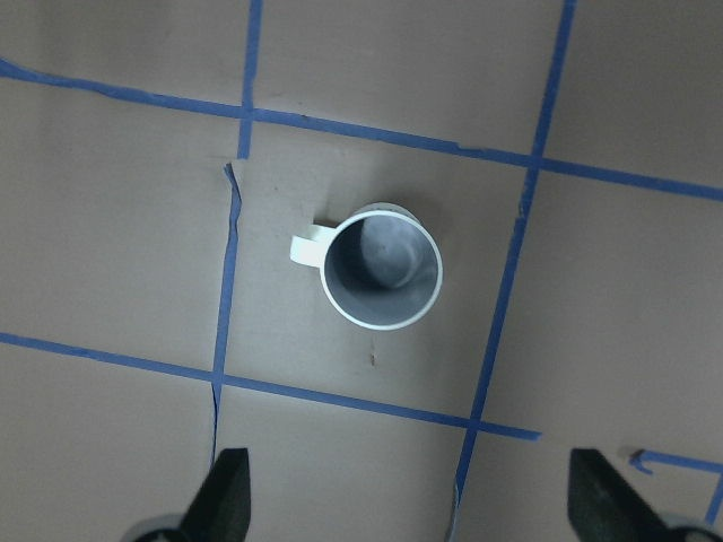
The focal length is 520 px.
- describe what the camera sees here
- A top-down view of an empty light-coloured mug on a greyish surface marked with a grid of blue tape, with dark gripper fingers at the bottom corners.
- Tell me the distance from the camera to the surface at (522, 274). No need to be exact.
- roughly 452 millimeters
- Find the depth of the surface at (490, 104). No need to be exact.
- roughly 423 millimeters
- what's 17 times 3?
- 51
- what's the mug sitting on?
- It's on a flat greyish surface, inside a square marked out with blue tape.
- Find the depth of the cup at pixel (382, 269). No need to be exact.
- roughly 457 millimeters
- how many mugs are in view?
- just one
